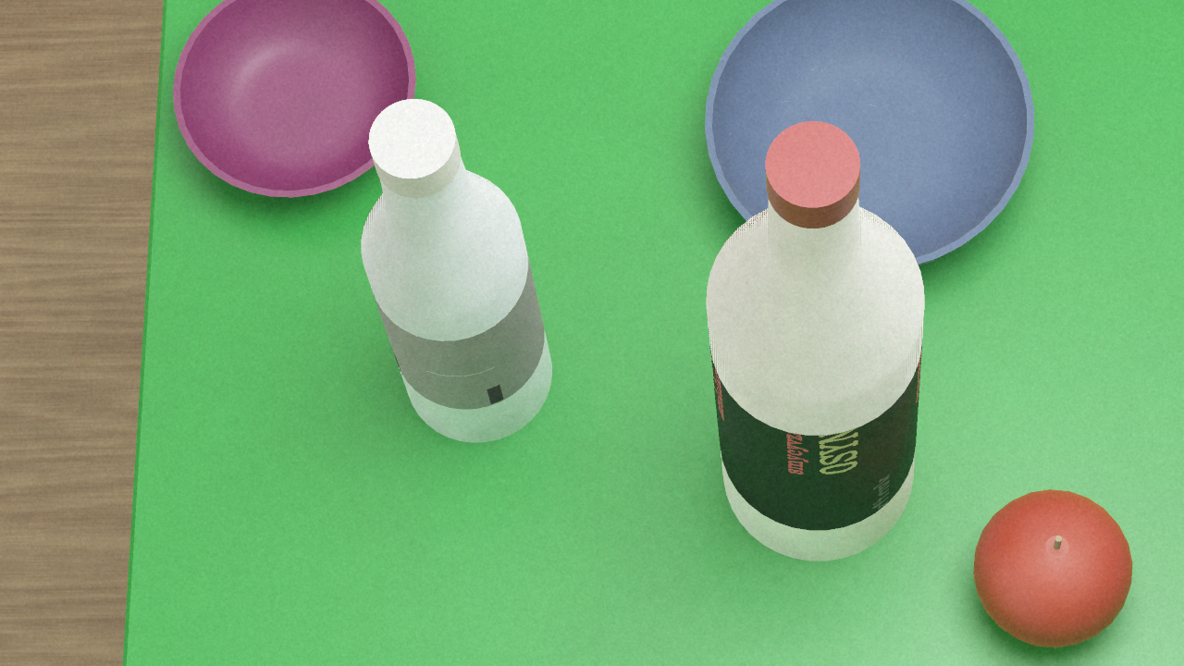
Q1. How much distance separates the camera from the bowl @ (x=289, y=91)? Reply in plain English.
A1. Depth: 1.42 m.

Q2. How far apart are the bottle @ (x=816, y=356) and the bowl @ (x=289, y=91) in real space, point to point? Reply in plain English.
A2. Best guess: 0.36 m.

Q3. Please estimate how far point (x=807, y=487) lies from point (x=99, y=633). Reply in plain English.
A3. About 1.10 m.

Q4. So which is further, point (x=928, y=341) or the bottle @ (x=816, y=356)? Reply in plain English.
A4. That would be point (x=928, y=341).

